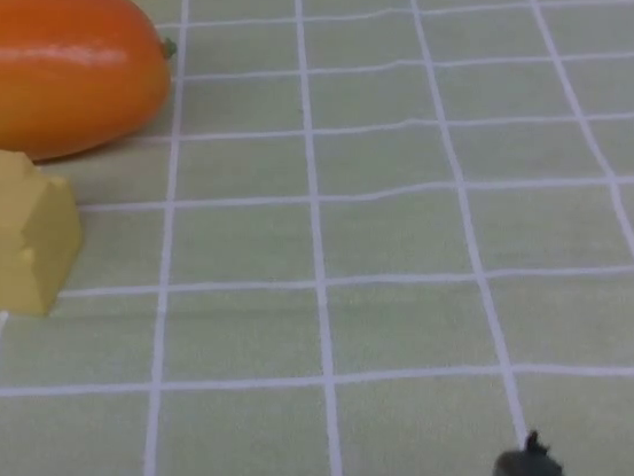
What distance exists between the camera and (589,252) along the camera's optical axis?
1.083ft

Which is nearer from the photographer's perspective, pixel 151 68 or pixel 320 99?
pixel 151 68

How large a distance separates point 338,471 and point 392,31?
8.40 inches

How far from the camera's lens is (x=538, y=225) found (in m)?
0.34

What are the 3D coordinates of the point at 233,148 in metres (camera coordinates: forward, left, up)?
(0.372, 0.030, 0.032)

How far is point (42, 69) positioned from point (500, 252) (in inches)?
6.28

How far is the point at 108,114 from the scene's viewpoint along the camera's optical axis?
351 mm

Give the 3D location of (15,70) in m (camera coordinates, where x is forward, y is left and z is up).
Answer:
(0.338, 0.099, 0.055)

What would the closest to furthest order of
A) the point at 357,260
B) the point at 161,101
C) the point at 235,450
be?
the point at 235,450 < the point at 357,260 < the point at 161,101

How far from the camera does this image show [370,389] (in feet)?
0.96

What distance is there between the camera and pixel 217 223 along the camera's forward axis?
0.34 m

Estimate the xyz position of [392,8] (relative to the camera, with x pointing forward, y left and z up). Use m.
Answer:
(0.438, -0.031, 0.095)

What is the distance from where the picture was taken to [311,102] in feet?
1.28

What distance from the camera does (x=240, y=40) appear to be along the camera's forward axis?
42.4cm

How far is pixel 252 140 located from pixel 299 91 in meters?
0.04

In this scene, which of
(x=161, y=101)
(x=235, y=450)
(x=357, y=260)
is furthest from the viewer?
(x=161, y=101)

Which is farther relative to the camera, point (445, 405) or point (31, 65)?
point (31, 65)

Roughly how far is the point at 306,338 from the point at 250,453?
0.04 m

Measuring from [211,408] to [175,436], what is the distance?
13 mm

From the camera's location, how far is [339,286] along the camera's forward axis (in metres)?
0.32

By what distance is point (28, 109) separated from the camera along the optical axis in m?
0.34

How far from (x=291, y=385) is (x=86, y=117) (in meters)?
0.12

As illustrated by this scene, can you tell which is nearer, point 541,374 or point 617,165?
point 541,374
